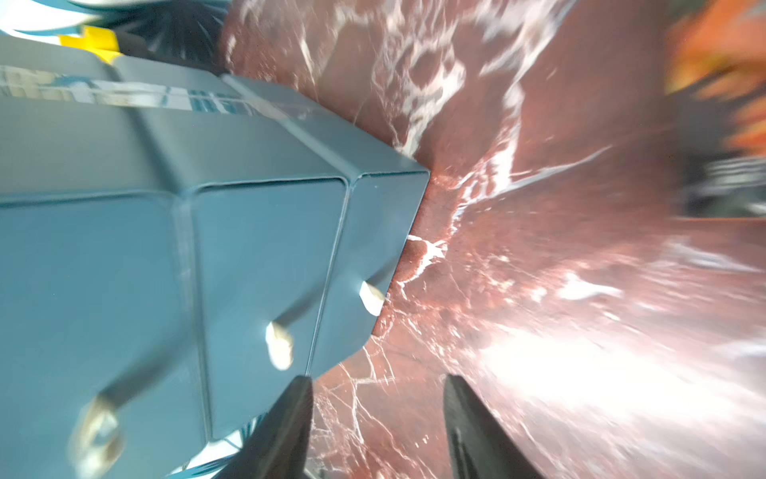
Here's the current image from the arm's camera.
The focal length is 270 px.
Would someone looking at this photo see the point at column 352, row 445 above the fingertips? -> No.
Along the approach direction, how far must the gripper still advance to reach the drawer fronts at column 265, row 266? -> 0.047 m or so.
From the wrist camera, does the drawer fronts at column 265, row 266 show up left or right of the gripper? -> Left, no doubt.
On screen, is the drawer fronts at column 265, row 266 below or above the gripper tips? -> In the photo, the drawer fronts at column 265, row 266 is above the gripper tips.
